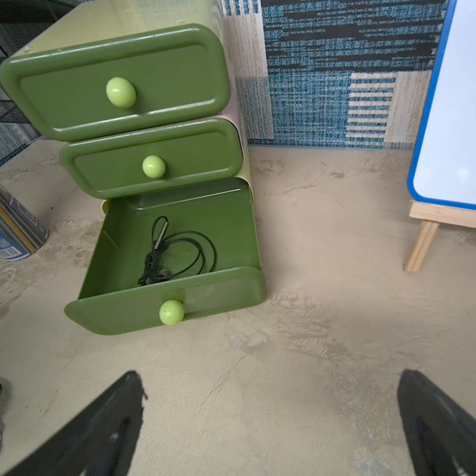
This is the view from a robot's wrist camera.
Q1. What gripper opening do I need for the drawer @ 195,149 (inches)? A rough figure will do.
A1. ~3 in

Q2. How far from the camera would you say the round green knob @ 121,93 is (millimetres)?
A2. ~245 mm

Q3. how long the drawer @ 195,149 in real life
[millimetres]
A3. ~200 mm

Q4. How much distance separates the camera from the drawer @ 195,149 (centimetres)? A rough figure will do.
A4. ~31 cm

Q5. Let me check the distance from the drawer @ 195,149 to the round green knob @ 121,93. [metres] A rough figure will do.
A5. ~0.09 m

